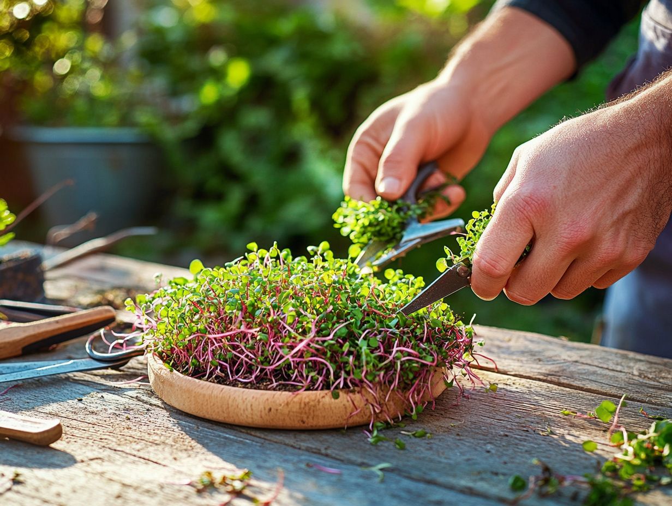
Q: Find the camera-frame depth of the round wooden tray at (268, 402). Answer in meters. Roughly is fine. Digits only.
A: 0.63
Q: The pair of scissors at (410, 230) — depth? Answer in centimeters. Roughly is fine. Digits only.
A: 79
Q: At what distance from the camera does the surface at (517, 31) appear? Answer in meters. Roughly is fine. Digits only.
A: 0.97
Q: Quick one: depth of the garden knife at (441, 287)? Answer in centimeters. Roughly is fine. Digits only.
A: 66
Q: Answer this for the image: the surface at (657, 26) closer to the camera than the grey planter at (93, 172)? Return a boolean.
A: True
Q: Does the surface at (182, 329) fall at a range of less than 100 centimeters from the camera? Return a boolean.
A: True
